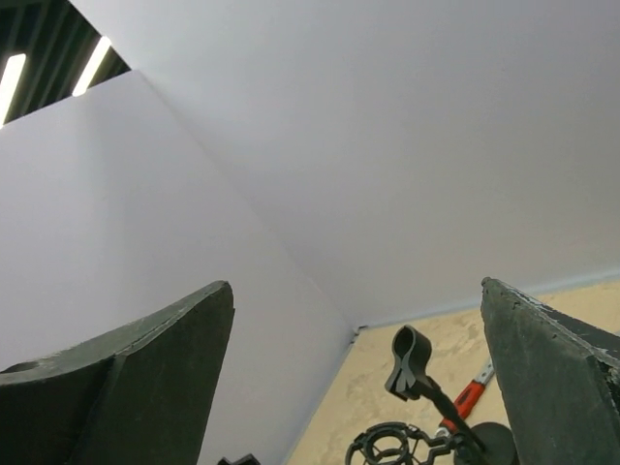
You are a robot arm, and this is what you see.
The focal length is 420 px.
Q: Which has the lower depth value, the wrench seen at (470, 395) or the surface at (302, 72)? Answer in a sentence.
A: Checking the wrench seen at (470, 395) against the surface at (302, 72), the one with less depth is the wrench seen at (470, 395).
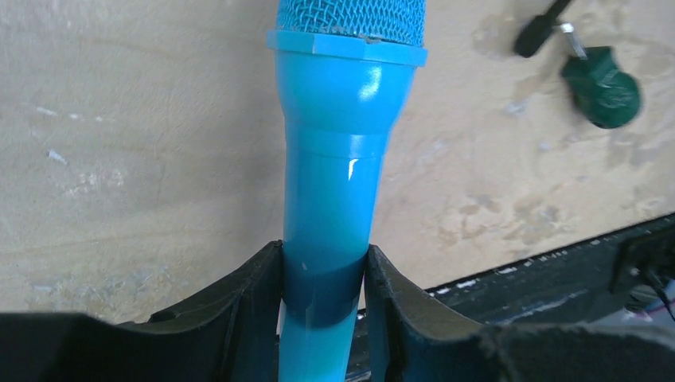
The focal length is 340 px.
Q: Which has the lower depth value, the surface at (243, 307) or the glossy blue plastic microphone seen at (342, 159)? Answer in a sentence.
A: Checking the surface at (243, 307) against the glossy blue plastic microphone seen at (342, 159), the one with less depth is the surface at (243, 307).
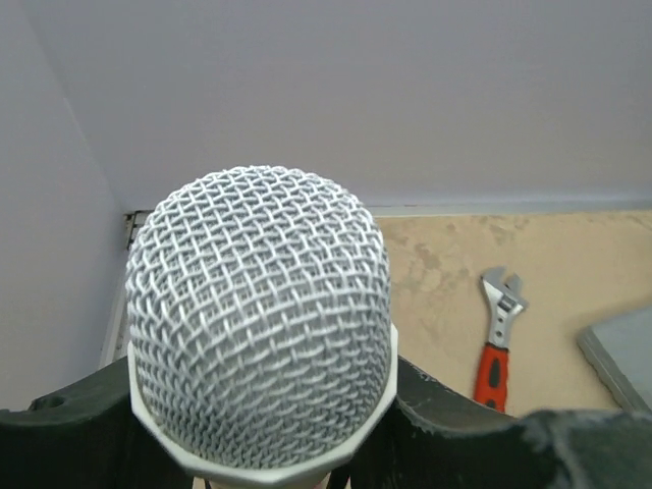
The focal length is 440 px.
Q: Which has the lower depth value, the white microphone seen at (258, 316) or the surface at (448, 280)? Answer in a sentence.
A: Checking the white microphone seen at (258, 316) against the surface at (448, 280), the one with less depth is the white microphone seen at (258, 316).
